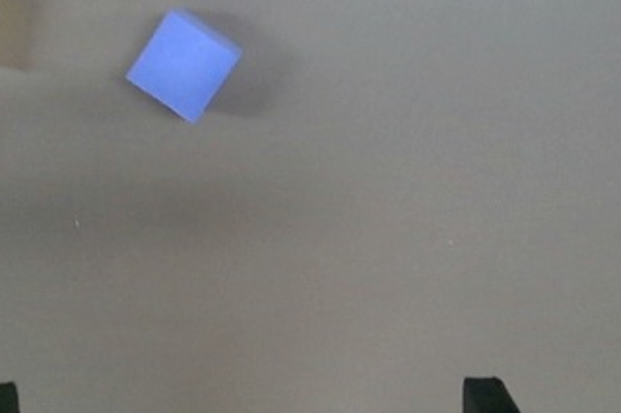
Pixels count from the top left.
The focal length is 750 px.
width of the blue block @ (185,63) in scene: 5.9 centimeters.
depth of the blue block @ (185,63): 54.5 centimeters.
